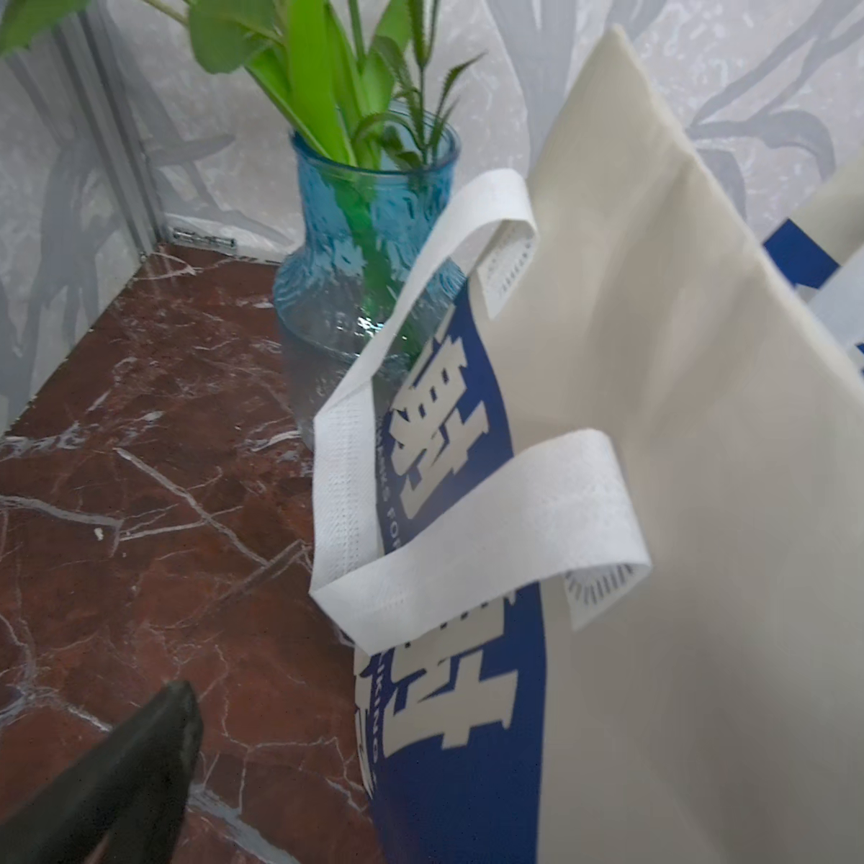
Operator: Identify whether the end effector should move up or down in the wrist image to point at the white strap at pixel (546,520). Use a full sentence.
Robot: Seen from the hand camera, aiming at the white strap at pixel (546,520) calls for a shift up.
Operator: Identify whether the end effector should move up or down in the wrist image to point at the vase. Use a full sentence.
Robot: Seen from the hand camera, aiming at the vase calls for a shift up.
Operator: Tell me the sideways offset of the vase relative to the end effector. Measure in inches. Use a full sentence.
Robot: Seen from the wrist camera, the vase is offset from the fingertips by 1.4 in to the left.
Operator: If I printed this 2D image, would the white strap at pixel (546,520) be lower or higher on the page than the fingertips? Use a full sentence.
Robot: The white strap at pixel (546,520) is higher in the 2D image.
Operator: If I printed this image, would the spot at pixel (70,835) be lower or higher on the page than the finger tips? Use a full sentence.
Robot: The spot at pixel (70,835) is lower in the image.
